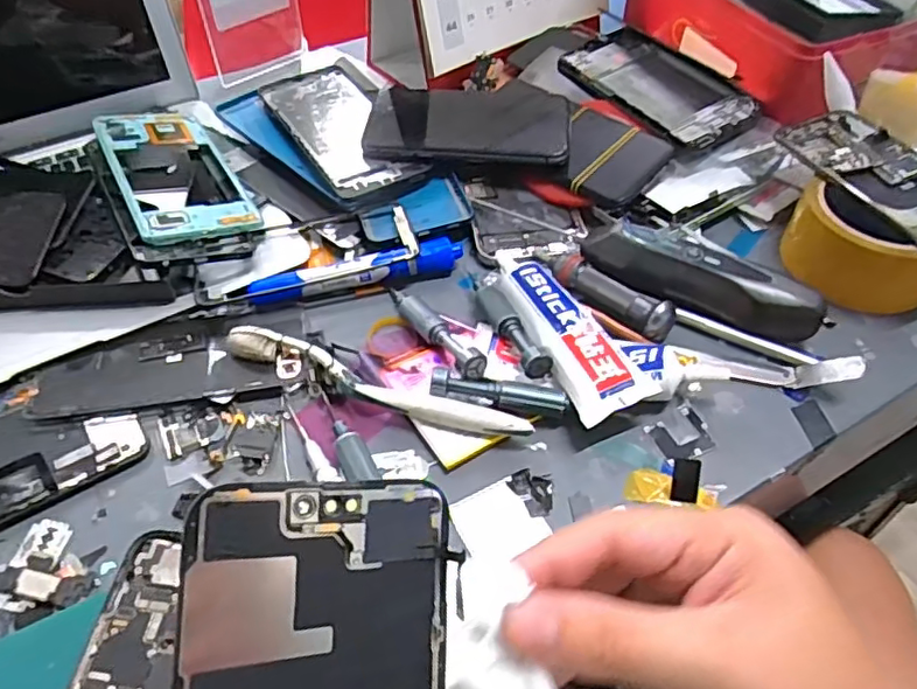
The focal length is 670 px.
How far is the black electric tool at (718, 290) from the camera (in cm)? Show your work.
Edges: (590, 233), (822, 324)
Actual span across the line of sight ≈ 15.0 cm
Span in the image = sqrt((822 - 590)^2 + (324 - 233)^2) = 249 px
Depth = focal length * actual span / span in the image = 670 * 15.0 / 249 = 40.4 cm
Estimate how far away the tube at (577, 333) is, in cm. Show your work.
Edges: (496, 258), (637, 403)
Actual span across the line of sight ≈ 11.6 cm
Span in the image = sqrt((637 - 496)^2 + (403 - 258)^2) = 202 px
Depth = focal length * actual span / span in the image = 670 * 11.6 / 202 = 38.5 cm
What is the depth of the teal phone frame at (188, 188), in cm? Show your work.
Edges: (94, 120), (262, 227)
Actual span across the line of sight ≈ 13.8 cm
Span in the image = sqrt((262 - 94)^2 + (227 - 120)^2) = 199 px
Depth = focal length * actual span / span in the image = 670 * 13.8 / 199 = 46.5 cm
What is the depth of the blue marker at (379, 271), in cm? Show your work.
Edges: (247, 300), (462, 252)
Actual span across the line of sight ≈ 14.0 cm
Span in the image = sqrt((462 - 247)^2 + (300 - 252)^2) = 220 px
Depth = focal length * actual span / span in the image = 670 * 14.0 / 220 = 42.6 cm
